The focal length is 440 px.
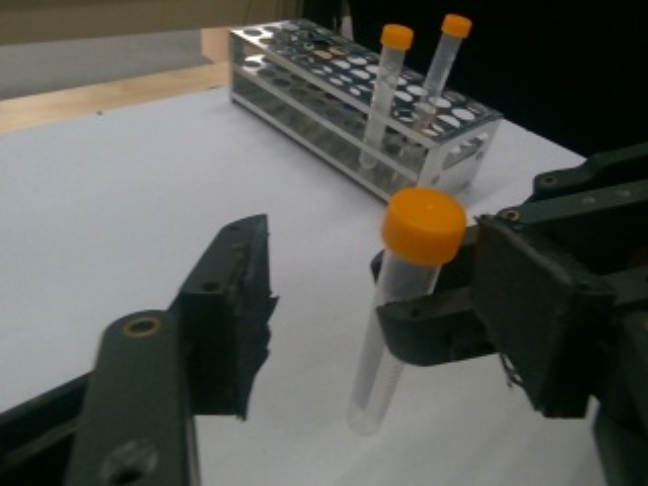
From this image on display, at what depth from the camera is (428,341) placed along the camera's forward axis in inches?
4.85

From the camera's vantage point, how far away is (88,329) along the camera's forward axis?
0.793ft

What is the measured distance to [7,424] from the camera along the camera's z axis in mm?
65

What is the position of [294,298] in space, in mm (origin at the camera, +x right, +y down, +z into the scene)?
(-19, 35, 280)

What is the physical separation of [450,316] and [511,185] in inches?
13.45

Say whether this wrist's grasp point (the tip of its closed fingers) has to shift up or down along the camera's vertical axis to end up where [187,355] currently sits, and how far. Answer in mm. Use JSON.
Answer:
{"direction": "down", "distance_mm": 17}

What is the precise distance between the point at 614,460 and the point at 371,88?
336 millimetres

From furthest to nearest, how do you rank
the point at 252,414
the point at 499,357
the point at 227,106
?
the point at 227,106, the point at 499,357, the point at 252,414

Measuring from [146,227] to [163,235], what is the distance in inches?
0.58

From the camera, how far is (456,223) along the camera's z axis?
11.2 centimetres

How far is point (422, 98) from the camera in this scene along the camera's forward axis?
35.8 cm

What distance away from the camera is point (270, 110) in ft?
1.394

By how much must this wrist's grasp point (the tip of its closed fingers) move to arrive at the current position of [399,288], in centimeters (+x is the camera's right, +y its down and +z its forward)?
(1.1, 1.1, 1.2)

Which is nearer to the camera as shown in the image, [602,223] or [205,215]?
[602,223]

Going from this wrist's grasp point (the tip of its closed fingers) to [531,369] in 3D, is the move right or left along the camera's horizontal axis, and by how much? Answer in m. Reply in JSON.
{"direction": "right", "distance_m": 0.025}

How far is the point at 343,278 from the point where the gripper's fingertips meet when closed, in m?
0.189

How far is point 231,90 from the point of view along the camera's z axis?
0.450 meters

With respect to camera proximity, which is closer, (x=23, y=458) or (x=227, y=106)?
(x=23, y=458)

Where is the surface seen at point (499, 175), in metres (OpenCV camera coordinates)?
(0.172, -0.067, 0.430)

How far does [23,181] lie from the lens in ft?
1.058

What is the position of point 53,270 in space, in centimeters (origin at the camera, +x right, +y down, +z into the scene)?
(-16.5, 1.7, 26.8)

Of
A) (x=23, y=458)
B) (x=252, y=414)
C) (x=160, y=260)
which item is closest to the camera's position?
(x=23, y=458)

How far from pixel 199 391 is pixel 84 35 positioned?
160.0 cm

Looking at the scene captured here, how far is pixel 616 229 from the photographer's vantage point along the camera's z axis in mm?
141

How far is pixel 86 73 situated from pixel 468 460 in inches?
85.85

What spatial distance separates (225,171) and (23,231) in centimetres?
15.0

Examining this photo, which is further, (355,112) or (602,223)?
(355,112)
